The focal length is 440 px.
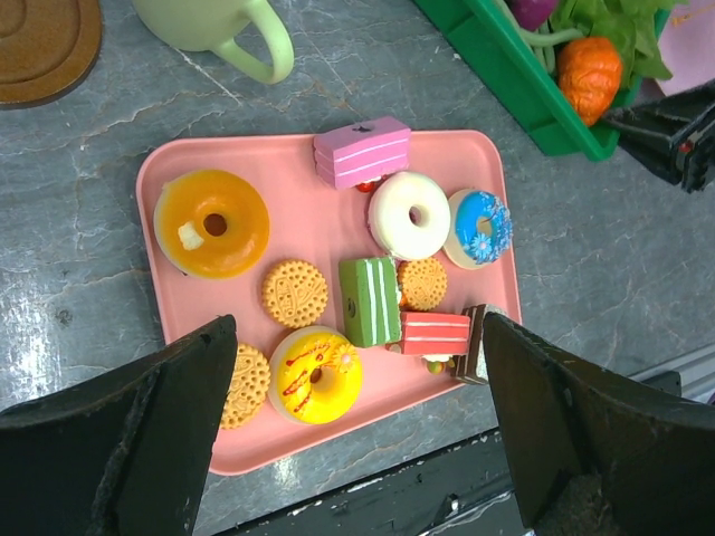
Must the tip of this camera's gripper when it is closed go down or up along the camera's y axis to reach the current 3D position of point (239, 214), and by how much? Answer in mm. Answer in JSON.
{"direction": "up", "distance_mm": 53}

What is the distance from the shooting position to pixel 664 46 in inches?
22.19

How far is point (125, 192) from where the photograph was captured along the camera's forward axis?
265 mm

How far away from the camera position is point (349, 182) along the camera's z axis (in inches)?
12.28

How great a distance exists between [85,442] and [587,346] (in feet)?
1.687

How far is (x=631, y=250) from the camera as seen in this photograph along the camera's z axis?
0.535 meters

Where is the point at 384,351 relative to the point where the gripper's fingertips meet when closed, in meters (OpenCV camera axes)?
(0.019, 0.046, 0.203)

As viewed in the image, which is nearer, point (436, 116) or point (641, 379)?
point (436, 116)

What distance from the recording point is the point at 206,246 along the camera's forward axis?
10.03 inches

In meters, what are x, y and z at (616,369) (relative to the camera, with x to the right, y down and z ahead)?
(0.301, 0.119, 0.519)

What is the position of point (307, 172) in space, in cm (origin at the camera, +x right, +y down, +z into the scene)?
(-4.1, -7.1, 32.1)

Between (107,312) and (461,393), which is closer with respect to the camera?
(107,312)

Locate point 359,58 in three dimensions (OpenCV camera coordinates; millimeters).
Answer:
(-4, -168, 346)

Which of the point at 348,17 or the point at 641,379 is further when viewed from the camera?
the point at 641,379

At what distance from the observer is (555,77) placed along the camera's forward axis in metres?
0.408

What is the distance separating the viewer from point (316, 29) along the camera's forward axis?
328 millimetres

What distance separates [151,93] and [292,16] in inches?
4.70

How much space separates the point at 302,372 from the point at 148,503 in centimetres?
19.0

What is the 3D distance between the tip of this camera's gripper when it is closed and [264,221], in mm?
148

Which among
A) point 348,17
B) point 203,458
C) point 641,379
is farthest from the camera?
point 641,379

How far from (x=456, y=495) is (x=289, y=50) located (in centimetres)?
37.8

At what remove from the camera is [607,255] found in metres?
0.510

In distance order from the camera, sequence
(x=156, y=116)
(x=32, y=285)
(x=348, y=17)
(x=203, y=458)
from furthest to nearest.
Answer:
(x=348, y=17) → (x=156, y=116) → (x=32, y=285) → (x=203, y=458)

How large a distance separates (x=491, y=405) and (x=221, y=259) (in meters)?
0.292

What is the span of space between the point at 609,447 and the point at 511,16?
0.387 meters

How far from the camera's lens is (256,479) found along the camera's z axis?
12.03 inches

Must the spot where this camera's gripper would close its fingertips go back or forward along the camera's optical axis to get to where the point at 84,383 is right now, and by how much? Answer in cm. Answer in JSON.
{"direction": "back", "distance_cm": 5.4}
